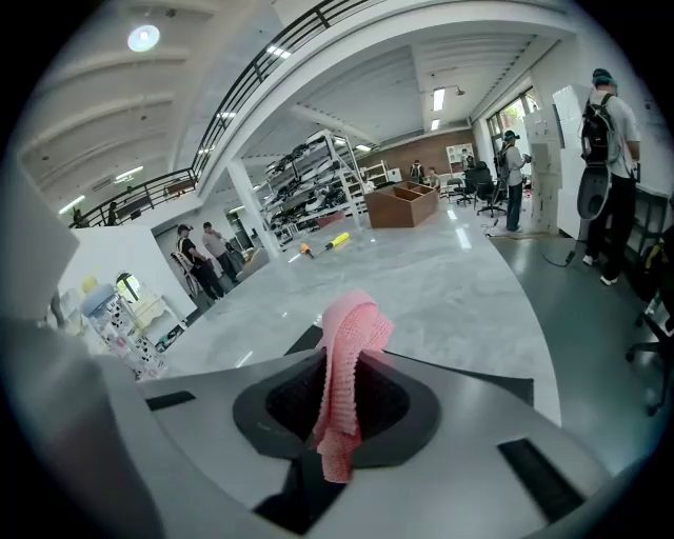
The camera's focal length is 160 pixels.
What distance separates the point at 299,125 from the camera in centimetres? Looking through the camera, the point at 299,125 is about 236 cm away.
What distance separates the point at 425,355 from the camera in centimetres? Looking through the camera, the point at 425,355 is about 12 cm away.
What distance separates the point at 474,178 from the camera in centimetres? Looking through the camera, the point at 474,178 is about 272 cm away.
